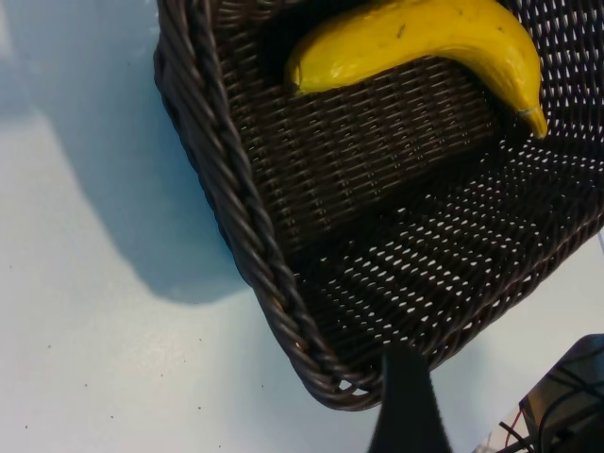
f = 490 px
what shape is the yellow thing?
Long and curved
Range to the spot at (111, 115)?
17.5cm
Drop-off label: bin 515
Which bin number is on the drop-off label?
Bin 515
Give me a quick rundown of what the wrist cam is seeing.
A dark brown woven basket sits on a white surface with a single yellow banana inside it. Dark, blurry gripper parts show along the bottom and lower right edge, and the basket casts a bluish shadow to its left.
